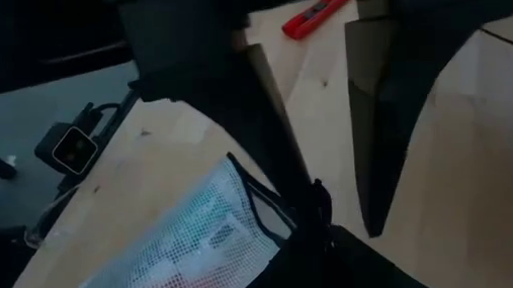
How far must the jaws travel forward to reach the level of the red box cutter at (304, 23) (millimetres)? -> 432
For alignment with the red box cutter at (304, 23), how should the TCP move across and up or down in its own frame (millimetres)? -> 8 to the right; 102 up
